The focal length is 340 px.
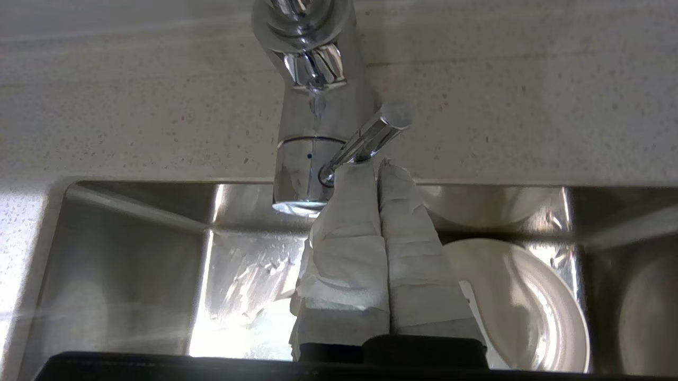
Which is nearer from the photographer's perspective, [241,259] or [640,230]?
[640,230]

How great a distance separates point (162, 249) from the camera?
40.9 centimetres

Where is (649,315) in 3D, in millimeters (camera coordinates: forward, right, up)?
(299, 274, -110)

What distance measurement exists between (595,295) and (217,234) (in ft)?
1.53

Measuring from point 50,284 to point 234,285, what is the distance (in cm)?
20.6

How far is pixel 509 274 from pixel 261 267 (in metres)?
0.31

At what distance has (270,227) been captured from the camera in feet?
1.48

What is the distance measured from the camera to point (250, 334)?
0.44m

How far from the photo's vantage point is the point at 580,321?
357 mm

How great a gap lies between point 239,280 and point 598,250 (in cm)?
43.1

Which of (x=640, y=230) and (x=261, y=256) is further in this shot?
(x=261, y=256)

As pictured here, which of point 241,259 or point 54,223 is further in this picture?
point 241,259

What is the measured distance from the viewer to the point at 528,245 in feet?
1.28

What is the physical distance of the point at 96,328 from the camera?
1.131 feet

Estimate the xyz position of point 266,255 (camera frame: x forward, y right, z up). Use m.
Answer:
(0.464, -0.100, -0.087)

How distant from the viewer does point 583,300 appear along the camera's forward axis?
1.196ft

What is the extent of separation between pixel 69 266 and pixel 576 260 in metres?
0.52

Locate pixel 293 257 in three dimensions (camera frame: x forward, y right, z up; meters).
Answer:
(0.454, -0.062, -0.088)

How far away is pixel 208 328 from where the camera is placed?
465mm

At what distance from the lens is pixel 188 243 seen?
0.45 meters

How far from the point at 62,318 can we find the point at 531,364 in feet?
1.54
